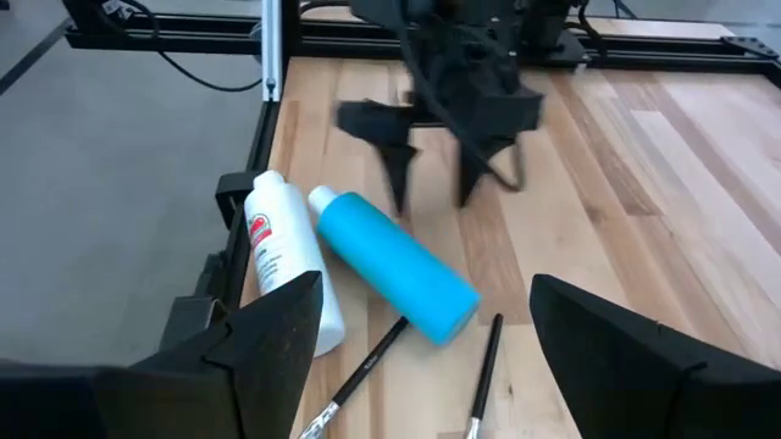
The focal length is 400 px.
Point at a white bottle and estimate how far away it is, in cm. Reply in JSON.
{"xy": [283, 242], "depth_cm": 29.6}
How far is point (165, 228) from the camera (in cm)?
135.8
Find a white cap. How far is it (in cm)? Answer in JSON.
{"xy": [323, 195], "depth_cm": 32.8}
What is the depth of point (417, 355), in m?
0.291
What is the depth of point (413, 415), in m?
0.264
